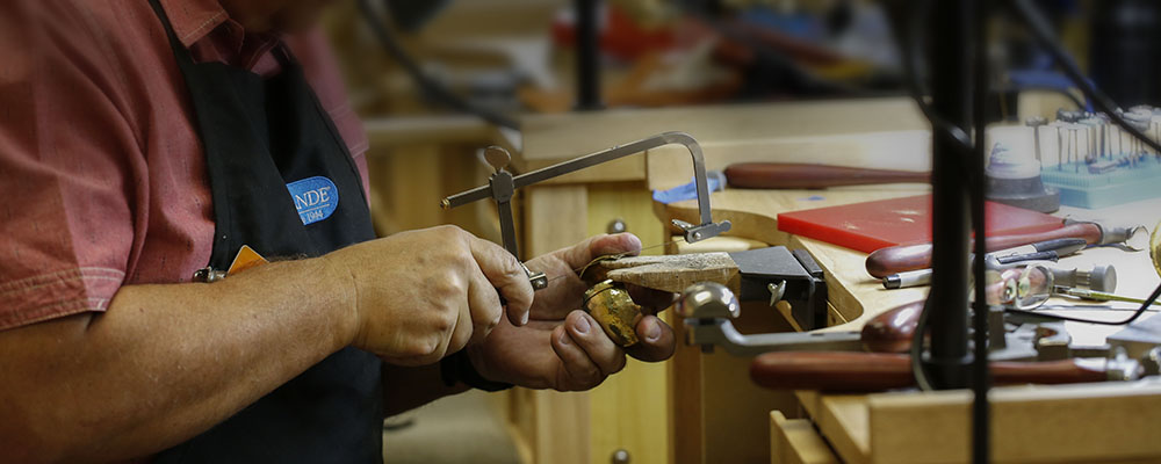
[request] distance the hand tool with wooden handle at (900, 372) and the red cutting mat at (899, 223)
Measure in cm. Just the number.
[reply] 34.6
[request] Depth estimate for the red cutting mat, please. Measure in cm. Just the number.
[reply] 133.2
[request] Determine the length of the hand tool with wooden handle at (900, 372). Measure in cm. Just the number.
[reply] 21.9
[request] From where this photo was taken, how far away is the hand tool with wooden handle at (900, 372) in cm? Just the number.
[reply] 100.2
